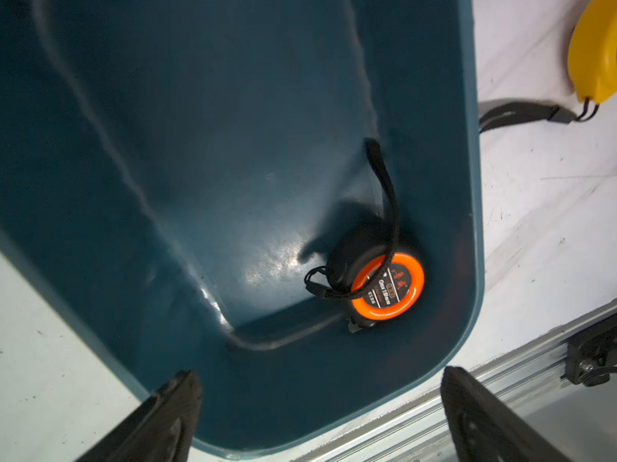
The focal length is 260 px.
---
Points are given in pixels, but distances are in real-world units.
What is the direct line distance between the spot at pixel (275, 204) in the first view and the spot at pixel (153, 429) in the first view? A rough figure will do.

Estimated: 4 inches.

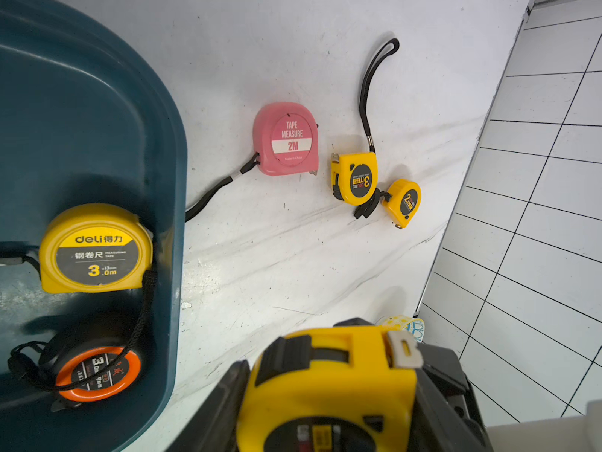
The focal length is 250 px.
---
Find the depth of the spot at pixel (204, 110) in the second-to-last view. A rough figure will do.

5 inches, roughly.

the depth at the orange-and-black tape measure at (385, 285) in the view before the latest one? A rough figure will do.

Around 6 inches.

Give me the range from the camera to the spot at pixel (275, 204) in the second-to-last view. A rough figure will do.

6 inches.

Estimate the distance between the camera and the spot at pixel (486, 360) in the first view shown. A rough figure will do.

Around 11 inches.

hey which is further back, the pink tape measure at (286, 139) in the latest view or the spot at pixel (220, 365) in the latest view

The more distant is the spot at pixel (220, 365) in the latest view.

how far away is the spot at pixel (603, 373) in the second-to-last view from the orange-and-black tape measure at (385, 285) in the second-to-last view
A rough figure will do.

Close to 15 inches.

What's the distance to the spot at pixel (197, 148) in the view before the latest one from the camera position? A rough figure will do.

Close to 5 inches.

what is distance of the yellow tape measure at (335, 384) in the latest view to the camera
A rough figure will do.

Estimated at 3 inches.

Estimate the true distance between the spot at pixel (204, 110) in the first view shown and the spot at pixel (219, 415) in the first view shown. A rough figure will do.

My estimate is 6 inches.

